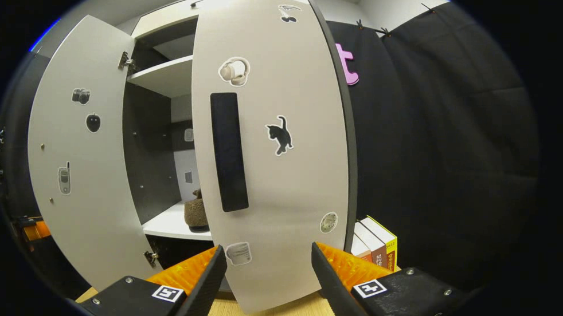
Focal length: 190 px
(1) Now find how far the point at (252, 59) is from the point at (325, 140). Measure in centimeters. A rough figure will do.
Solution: 21 cm
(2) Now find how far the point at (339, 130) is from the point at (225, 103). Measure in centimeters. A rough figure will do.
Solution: 22 cm
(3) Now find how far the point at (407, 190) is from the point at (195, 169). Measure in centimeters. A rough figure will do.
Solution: 110 cm
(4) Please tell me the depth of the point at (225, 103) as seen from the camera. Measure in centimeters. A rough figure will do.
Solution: 25 cm
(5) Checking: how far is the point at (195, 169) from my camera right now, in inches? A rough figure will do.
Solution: 25 in
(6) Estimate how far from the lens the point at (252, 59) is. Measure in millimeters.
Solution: 277 mm
